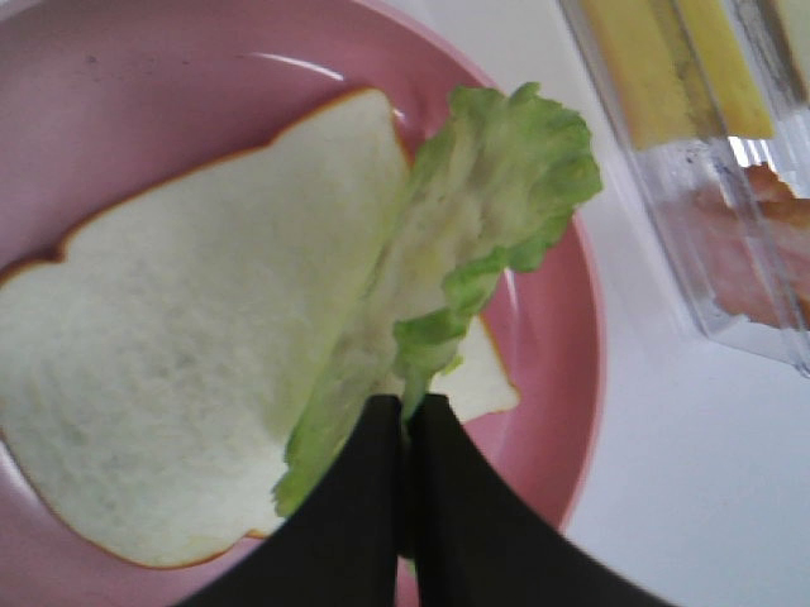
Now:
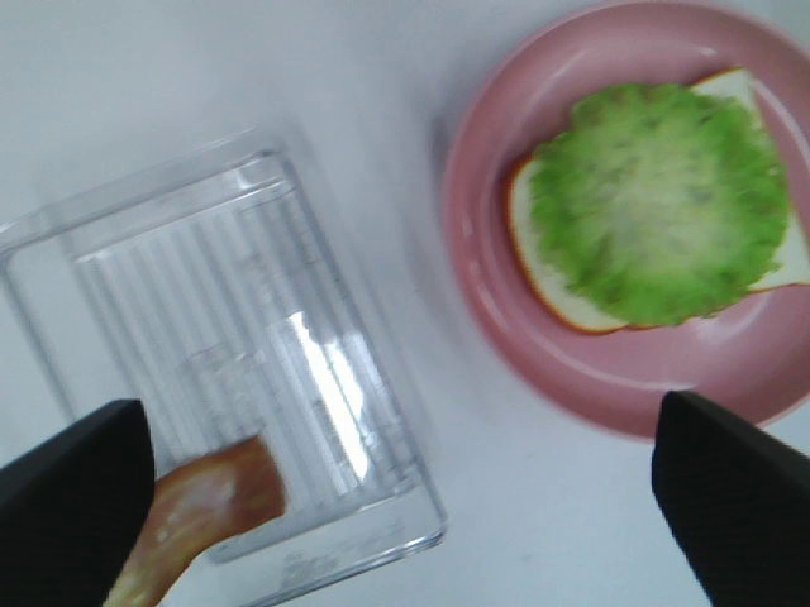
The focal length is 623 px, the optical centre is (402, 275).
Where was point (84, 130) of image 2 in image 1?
out of view
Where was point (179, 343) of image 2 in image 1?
out of view
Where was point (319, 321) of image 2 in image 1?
out of view
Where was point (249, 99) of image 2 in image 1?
out of view
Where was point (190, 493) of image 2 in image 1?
out of view
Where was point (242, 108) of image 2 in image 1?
out of view
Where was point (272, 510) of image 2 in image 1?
out of view
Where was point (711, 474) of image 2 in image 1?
on the gripper
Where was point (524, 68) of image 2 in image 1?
out of view
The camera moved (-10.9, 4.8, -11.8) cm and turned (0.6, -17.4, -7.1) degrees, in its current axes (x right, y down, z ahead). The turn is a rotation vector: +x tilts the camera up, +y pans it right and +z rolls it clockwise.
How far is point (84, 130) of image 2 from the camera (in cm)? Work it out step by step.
Match in image 1: out of view, so can't triangulate
Estimated depth ~ 31.0 cm
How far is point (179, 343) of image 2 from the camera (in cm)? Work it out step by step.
Match in image 1: out of view, so can't triangulate
Estimated depth ~ 31.5 cm
